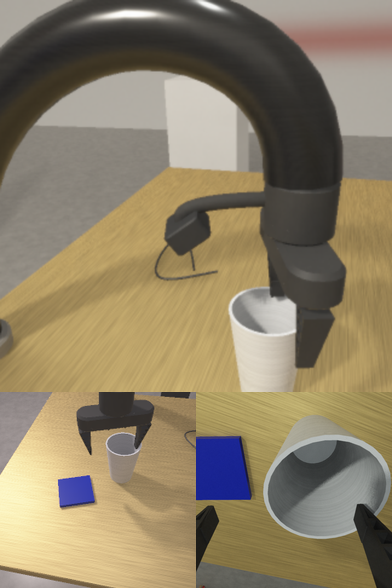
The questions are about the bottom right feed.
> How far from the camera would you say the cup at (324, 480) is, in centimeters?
20 cm
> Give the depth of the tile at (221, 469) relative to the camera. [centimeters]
22 cm
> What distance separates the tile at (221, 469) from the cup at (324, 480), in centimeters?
13 cm
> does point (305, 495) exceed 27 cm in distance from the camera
No
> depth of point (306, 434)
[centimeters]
11 cm
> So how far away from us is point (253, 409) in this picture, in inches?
8 in
